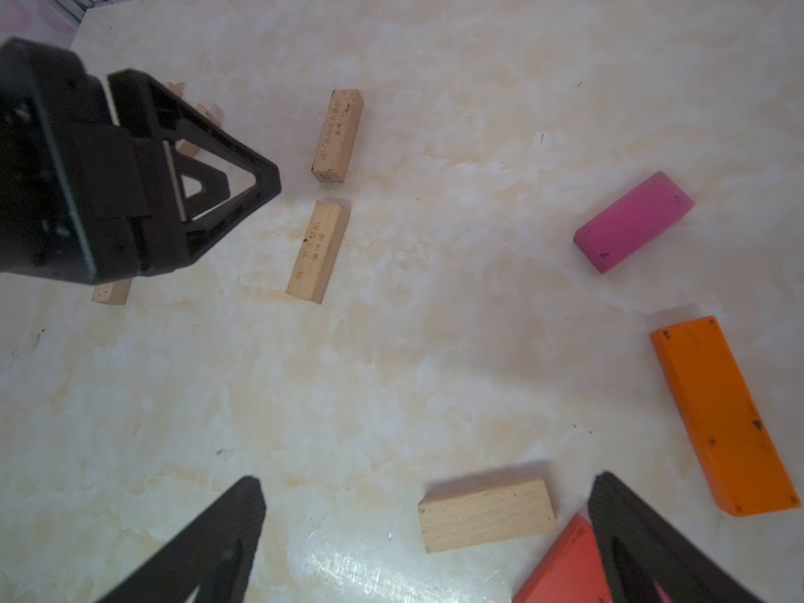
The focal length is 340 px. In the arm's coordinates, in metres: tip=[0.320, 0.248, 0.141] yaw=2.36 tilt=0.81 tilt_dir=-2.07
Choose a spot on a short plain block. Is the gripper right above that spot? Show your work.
Short plain block: pixel (486, 513)
Where the gripper would land: (479, 453)
Offset right in the picture ≈ 0.004 m
Offset up in the picture ≈ -0.028 m
Picture right, in the arm's axes = (cos(yaw), sin(yaw)) = (cos(2.36), sin(2.36)) = (-0.710, 0.704)
Picture up, in the arm's axes = (-sin(yaw), cos(yaw)) = (-0.704, -0.710)
Move = offset right × picture right + offset up × picture up = 0.004 × (-0.710, 0.704) + (-0.028) × (-0.704, -0.710) = (0.017, 0.023) m
Goal = tip + move = (0.320, 0.248) + (0.017, 0.023) = (0.337, 0.271) m
Length of the move = √(0.017² + 0.023²) = 0.029 m
Lined up (within 0.02 m)? 0.029 ≥ 0.02, so no
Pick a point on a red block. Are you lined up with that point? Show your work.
Red block: pixel (564, 569)
Where the gripper would land: (479, 453)
Offset right in the picture ≈ 0.044 m
Offset up in the picture ≈ -0.050 m
Picture right, in the arm's axes = (cos(yaw), sin(yaw)) = (cos(2.36), sin(2.36)) = (-0.710, 0.704)
Picture up, in the arm's axes = (-sin(yaw), cos(yaw)) = (-0.704, -0.710)
Move = offset right × picture right + offset up × picture up = 0.044 × (-0.710, 0.704) + (-0.050) × (-0.704, -0.710) = (0.004, 0.066) m
Goal = tip + move = (0.320, 0.248) + (0.004, 0.066) = (0.324, 0.314) m
Length of the move = √(0.004² + 0.066²) = 0.066 m
Lined up (within 0.02 m)? 0.066 ≥ 0.02, so no
